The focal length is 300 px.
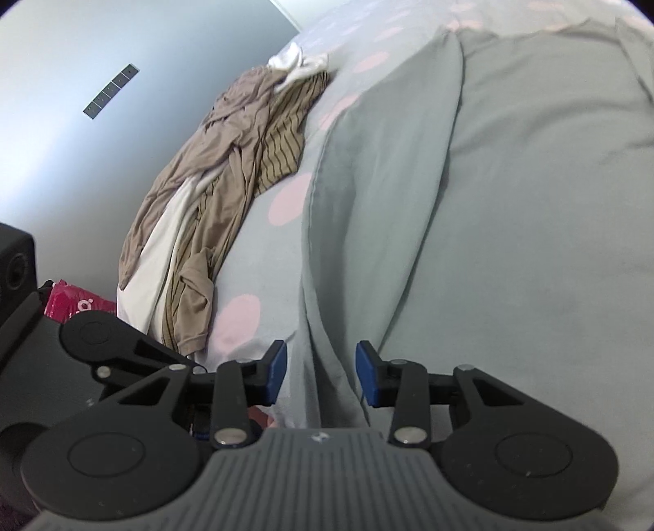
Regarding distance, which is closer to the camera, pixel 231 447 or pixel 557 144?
pixel 231 447

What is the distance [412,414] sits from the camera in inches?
2.55

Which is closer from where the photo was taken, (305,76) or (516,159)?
(516,159)

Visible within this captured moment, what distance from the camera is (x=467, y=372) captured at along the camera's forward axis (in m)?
0.084

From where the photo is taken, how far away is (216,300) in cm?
34.5

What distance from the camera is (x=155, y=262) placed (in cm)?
44.3

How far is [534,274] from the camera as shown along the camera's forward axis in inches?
5.64

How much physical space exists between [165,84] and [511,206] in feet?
7.181

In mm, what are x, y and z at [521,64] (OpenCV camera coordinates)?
(212, -225, 216)

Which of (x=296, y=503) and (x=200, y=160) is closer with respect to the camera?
(x=296, y=503)

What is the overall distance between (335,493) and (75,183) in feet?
6.839

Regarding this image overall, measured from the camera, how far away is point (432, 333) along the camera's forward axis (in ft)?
0.555

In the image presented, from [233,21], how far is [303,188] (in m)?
2.341

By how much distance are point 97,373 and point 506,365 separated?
0.733 ft

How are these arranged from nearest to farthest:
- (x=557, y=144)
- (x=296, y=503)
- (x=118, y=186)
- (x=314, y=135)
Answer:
(x=296, y=503), (x=557, y=144), (x=314, y=135), (x=118, y=186)

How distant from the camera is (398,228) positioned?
0.220 meters

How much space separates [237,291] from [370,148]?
0.674 ft

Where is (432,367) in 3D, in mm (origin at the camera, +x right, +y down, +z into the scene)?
(62, 52, 159)

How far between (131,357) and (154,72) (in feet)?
7.103

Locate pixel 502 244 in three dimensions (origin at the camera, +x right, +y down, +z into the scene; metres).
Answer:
(0.110, -0.019, 0.164)

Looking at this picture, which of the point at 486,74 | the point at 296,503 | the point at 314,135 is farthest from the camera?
the point at 314,135

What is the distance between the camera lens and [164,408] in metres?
0.062

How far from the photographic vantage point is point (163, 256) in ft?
1.425
